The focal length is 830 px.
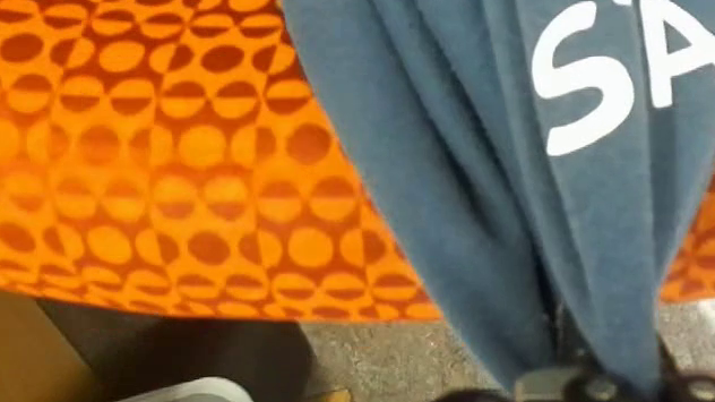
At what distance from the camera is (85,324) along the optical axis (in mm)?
1645

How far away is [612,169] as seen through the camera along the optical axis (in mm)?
133

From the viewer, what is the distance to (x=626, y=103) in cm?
13.4

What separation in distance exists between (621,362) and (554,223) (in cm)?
2.6

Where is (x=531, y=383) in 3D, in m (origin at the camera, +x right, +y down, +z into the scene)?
(0.029, 0.030, 0.135)

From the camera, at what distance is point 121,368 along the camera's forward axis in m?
1.596

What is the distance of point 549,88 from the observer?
0.136m

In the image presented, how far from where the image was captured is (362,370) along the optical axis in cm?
172.4

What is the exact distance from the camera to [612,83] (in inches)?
5.29

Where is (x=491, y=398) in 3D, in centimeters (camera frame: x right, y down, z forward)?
(2.0, 2.9, 12.0)

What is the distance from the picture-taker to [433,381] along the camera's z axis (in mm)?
1684

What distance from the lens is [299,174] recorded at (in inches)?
7.24

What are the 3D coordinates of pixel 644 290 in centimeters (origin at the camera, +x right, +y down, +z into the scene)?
(4.7, 1.5, 13.1)
